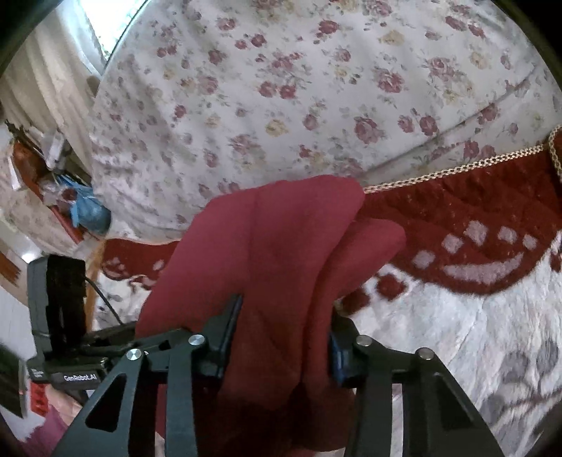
[INFO] the spot at (140, 109) rearward offset from the spot at (262, 123): 8.4 cm.
[INFO] estimated 3D distance, the spot at (95, 192) to the spot at (262, 123): 85.7 cm.
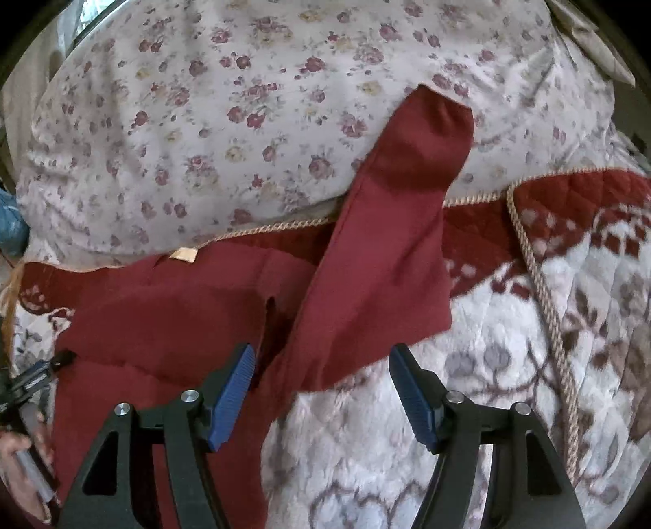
[INFO] the spot at (229, 271) rearward offset from the spot at (519, 351): 10.8 cm.
[INFO] estimated 3D distance, the spot at (449, 95) to the spot at (470, 224): 16.6 cm.
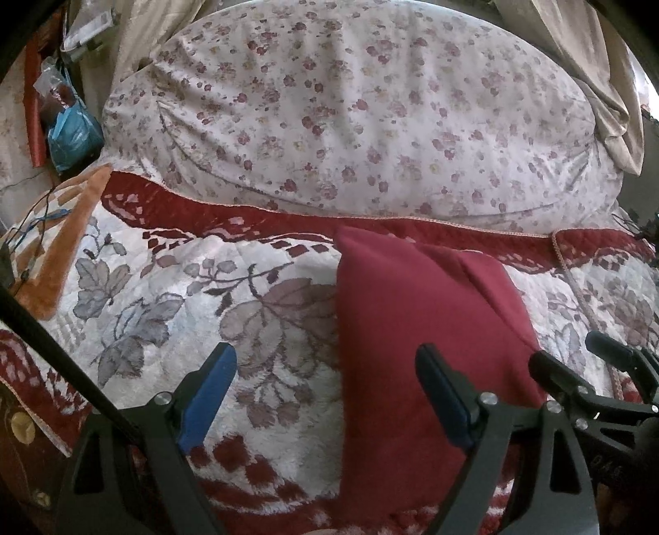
[INFO] the spot at (505, 264) rearward offset from the spot at (304, 463): 20.1 cm.
[INFO] estimated 3D distance, the spot at (410, 212) to the spot at (201, 455): 48.3 cm.
